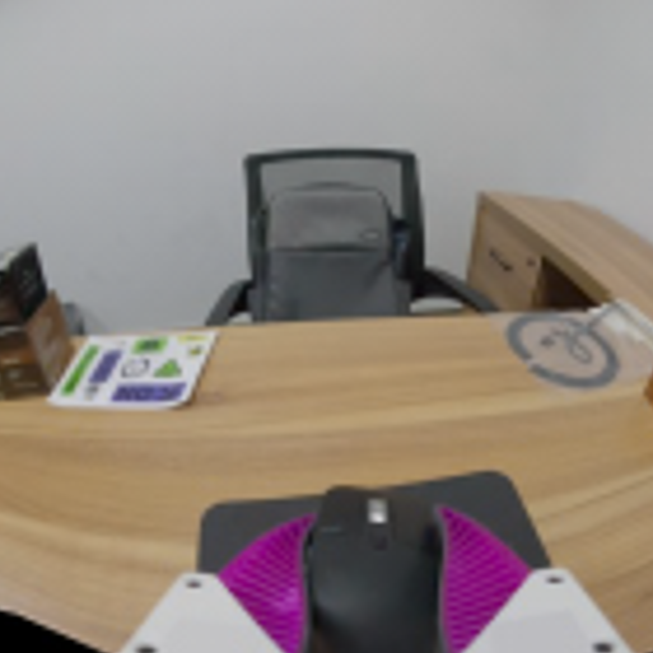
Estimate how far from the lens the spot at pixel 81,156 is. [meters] approx. 1.350 meters
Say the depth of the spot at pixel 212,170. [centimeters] approx. 145.7 centimeters
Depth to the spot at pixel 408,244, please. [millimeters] approx. 908 millimeters
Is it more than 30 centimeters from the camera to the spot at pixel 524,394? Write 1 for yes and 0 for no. 1
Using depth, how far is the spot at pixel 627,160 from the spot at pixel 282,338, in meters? approx. 1.278 meters
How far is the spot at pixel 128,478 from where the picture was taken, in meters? approx. 0.315 meters
